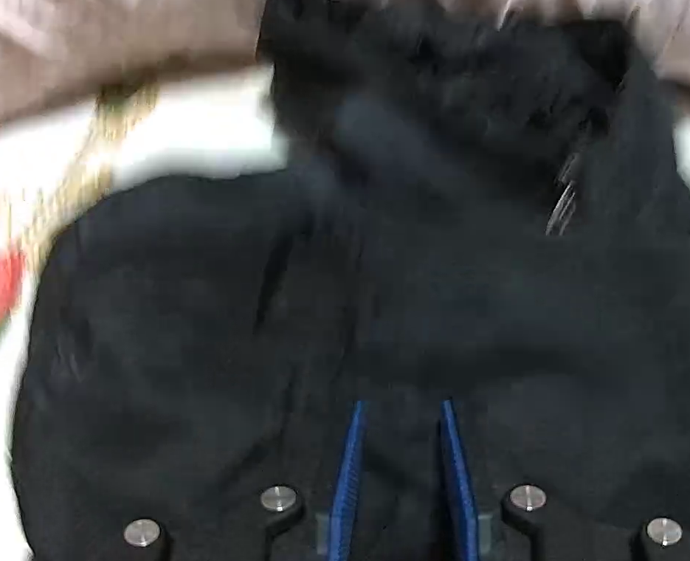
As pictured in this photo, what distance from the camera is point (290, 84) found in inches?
11.06

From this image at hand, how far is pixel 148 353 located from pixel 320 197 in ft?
0.349

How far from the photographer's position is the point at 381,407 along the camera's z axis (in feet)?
0.443

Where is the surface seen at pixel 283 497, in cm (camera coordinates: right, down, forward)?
(-1.2, 3.9, 7.5)

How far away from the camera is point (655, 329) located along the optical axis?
0.510 feet

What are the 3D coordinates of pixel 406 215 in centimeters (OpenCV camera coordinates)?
(2.7, -2.9, 19.8)

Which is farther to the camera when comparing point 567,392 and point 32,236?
point 32,236

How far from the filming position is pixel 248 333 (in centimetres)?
14.3

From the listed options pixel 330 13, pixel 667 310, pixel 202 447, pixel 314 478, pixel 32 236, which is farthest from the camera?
pixel 330 13

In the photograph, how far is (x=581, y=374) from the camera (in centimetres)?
14.2

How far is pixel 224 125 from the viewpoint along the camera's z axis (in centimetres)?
31.3

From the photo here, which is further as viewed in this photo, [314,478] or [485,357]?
[485,357]

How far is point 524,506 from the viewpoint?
69 mm

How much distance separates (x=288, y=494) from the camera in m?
0.076

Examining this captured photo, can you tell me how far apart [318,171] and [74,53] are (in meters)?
0.280

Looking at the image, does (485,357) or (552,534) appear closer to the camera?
(552,534)

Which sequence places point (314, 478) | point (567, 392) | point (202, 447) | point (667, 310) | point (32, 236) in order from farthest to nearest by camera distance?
point (32, 236) > point (667, 310) > point (567, 392) > point (202, 447) > point (314, 478)

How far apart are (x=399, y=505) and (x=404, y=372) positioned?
43mm

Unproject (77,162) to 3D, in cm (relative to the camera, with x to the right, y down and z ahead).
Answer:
(-20.6, -9.0, 29.5)

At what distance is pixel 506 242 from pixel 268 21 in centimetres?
21.4

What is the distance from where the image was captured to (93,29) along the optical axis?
291mm

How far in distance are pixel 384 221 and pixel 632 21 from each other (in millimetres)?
331

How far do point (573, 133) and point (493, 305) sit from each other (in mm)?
189
